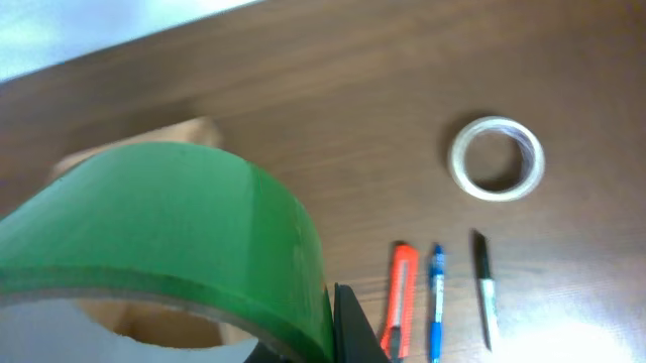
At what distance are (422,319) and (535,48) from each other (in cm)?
35.0

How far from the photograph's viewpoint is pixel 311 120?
0.426m

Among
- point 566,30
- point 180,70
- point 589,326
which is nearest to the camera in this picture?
point 589,326

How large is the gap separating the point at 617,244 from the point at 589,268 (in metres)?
0.039

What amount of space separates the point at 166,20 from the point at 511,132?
47.3 cm

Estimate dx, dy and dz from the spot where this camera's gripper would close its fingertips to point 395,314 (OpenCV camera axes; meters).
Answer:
(0.090, 0.125, 0.294)

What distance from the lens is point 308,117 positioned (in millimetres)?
427

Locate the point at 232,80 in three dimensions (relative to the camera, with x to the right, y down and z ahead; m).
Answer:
(-0.120, -0.138, 0.449)

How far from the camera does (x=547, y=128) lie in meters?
0.379

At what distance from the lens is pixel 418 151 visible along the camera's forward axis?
1.316ft

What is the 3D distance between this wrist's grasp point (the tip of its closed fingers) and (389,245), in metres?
0.319

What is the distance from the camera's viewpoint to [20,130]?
503mm

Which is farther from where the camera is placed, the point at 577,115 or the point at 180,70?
the point at 180,70

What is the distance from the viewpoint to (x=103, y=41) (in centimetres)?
47.0

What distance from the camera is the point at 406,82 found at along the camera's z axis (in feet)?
1.345

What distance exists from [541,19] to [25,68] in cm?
72.1

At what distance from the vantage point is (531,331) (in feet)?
1.203

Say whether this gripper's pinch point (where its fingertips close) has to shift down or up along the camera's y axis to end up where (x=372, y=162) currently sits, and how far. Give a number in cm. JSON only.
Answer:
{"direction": "up", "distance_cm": 5.7}

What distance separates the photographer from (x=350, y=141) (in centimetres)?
41.6

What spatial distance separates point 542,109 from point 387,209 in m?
0.216

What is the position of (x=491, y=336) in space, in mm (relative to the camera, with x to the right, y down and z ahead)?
(194, 178, 369)

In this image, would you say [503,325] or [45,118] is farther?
[45,118]

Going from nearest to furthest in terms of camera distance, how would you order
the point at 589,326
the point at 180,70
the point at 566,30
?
the point at 589,326, the point at 566,30, the point at 180,70

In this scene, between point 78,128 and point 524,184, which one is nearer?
point 524,184

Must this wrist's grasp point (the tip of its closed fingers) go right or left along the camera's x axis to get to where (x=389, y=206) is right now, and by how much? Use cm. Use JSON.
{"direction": "right", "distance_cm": 8.5}

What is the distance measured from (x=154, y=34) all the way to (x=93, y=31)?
76 millimetres

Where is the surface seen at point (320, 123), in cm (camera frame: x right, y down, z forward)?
(0.0, -7.3, 42.4)
